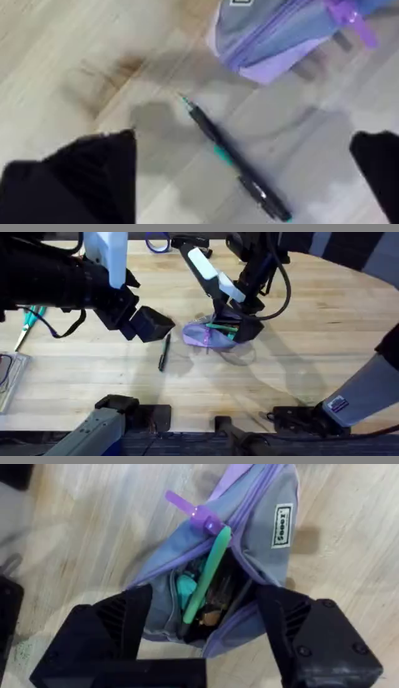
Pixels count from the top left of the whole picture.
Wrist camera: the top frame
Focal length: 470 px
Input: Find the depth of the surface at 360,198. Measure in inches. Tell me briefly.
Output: About 17.2 inches from the camera.
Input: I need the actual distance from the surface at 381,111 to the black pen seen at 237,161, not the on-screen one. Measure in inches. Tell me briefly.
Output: My estimate is 5.1 inches.
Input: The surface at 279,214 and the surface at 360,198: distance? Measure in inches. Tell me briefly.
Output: Estimated: 2.8 inches.
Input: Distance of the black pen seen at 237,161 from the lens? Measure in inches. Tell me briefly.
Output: Looks like 17.0 inches.
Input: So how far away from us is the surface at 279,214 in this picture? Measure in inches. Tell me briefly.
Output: The depth is 16.8 inches.
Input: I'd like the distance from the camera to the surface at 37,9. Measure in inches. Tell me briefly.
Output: It's 17.1 inches away.
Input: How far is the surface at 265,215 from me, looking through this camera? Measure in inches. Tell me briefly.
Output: The camera is 17.2 inches from the surface at 265,215.
